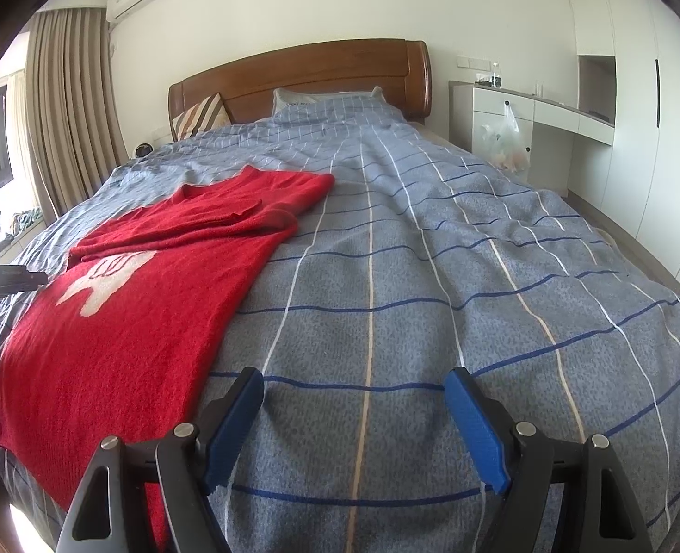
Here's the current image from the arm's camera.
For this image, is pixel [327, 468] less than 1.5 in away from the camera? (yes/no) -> No.
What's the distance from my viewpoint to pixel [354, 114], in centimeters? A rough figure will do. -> 123 cm.
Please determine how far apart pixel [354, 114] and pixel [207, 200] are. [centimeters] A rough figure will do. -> 113 cm.
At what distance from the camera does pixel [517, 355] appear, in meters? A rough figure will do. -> 0.11 m.
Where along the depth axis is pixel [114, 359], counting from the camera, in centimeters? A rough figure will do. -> 13 cm.
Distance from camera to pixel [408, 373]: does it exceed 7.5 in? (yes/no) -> No.
